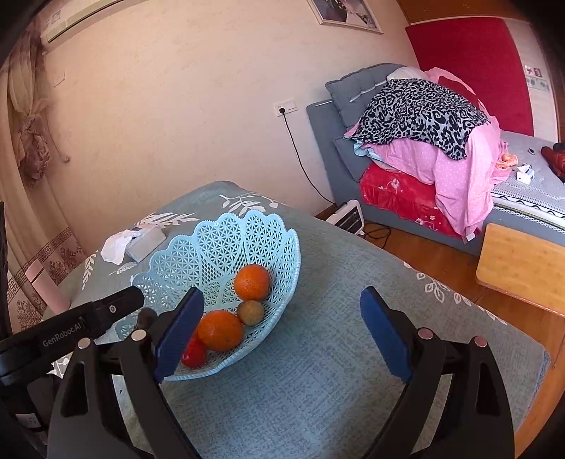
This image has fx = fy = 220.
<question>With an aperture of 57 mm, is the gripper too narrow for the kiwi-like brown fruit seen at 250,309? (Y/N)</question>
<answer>N.</answer>
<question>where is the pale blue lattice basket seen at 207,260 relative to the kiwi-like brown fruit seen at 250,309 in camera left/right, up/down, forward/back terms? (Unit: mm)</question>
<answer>Left: 72 mm / up: 29 mm / forward: 100 mm.</answer>
